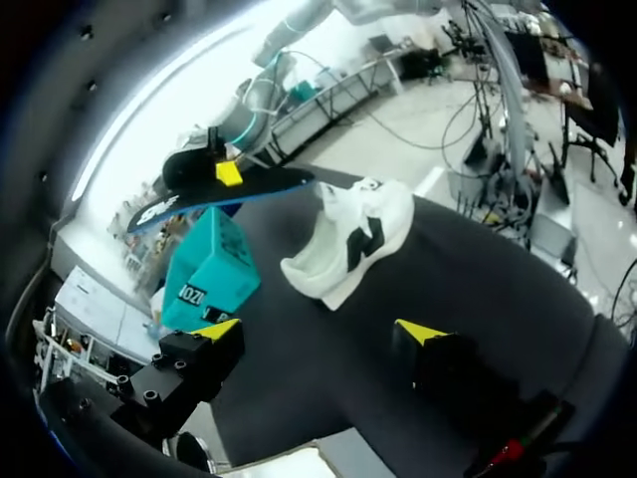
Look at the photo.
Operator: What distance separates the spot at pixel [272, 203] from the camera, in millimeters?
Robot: The spot at pixel [272, 203] sits about 790 mm away.
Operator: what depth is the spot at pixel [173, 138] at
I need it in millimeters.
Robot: Estimated at 2185 mm.
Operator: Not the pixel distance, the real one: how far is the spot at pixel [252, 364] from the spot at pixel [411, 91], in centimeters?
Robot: My estimate is 410.7 cm.
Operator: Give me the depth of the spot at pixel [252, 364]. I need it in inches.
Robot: Roughly 15.1 in.
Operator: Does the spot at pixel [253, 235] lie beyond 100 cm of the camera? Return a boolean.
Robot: false
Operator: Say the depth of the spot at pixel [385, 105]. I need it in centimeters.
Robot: Depth: 280.2 cm.
